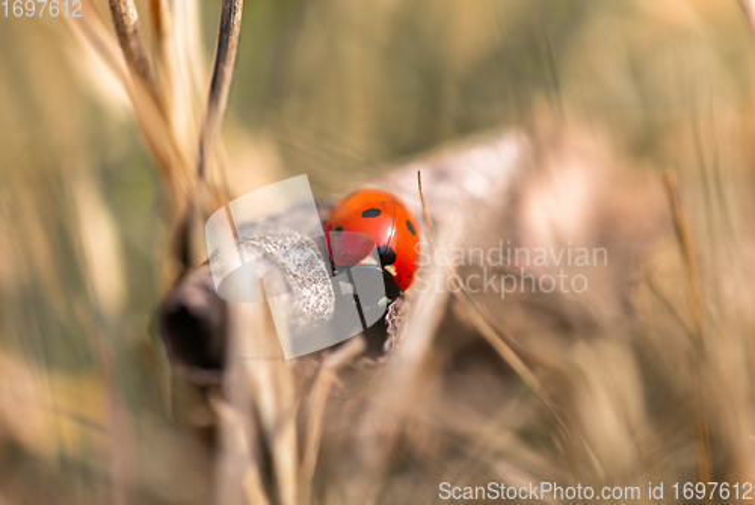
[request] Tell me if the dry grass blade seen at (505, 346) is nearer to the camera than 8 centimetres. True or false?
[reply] true
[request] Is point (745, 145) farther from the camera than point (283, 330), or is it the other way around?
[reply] point (745, 145)
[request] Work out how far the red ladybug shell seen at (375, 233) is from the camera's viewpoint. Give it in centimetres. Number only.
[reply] 2.9
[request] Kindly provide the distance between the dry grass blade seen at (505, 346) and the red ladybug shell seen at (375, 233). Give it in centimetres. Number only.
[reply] 1.1
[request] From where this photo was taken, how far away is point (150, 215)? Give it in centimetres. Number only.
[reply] 4.0
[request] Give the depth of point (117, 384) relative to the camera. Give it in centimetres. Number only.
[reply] 3.1
